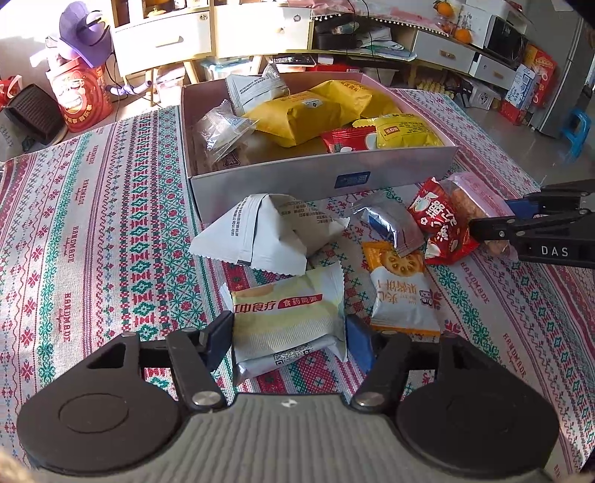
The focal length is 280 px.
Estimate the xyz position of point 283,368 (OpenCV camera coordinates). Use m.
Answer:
(-0.003, 0.067, 0.154)

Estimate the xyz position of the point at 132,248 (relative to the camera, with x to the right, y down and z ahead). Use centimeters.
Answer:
(-12.2, -0.5, 19.3)

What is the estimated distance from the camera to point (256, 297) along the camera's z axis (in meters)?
0.157

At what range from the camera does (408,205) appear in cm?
23.0

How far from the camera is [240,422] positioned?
52 mm

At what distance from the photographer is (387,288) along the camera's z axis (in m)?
0.164

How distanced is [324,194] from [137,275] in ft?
0.522

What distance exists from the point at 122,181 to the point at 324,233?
207 millimetres

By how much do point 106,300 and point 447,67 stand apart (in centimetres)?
170.8

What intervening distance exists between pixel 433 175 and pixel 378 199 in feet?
0.302

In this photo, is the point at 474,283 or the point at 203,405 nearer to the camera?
the point at 203,405

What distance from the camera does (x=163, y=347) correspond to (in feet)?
0.287

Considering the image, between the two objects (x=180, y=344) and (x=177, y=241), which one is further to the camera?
(x=177, y=241)

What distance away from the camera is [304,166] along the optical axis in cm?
19.1

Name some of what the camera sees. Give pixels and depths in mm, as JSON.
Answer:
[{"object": "silver cardboard box", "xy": [298, 182], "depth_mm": 202}, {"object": "silver packet", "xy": [391, 223], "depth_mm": 193}, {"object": "crumpled white pouch", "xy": [268, 238], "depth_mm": 153}, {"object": "pale yellow snack packet", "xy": [286, 316], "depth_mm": 149}, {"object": "orange-and-white cracker packet", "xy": [402, 294], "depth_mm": 164}, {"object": "red packet", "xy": [439, 227], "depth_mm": 187}]

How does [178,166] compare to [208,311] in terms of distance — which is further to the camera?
[178,166]

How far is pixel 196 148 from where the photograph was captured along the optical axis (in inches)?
8.94

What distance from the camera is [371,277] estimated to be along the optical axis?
17.7cm
